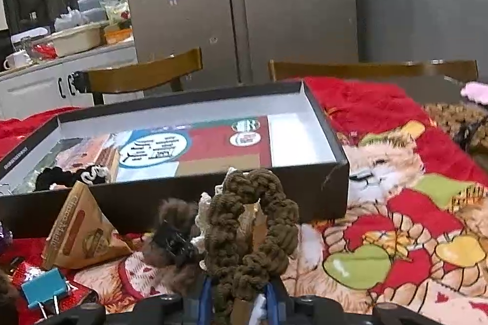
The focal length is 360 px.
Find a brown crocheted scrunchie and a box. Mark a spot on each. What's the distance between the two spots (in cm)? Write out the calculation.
Brown crocheted scrunchie: pixel (237, 279), depth ≈ 13.5 cm
Box: pixel (175, 144), depth ≈ 36.8 cm
Difference across the image ≈ 10.5 cm
Depth difference = 36.8 - 13.5 = 23.3 cm
Distance = sqrt(difference across the image^2 + depth difference^2) = sqrt(10.5^2 + 23.3^2) = 25.6 cm
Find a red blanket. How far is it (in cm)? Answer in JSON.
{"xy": [429, 239], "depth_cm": 20.3}
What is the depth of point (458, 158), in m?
0.27
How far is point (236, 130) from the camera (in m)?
0.38
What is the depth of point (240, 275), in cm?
13.6
